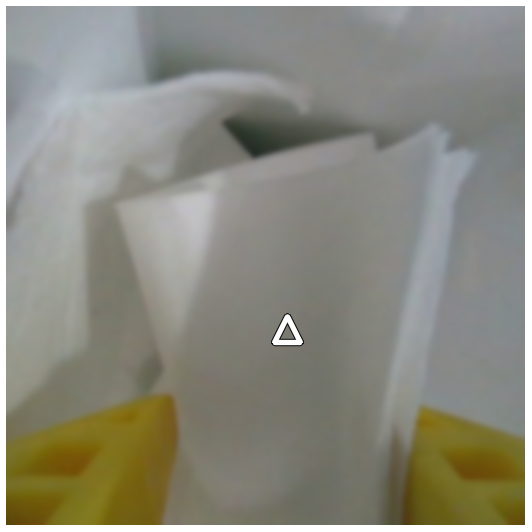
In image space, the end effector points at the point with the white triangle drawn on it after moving up.
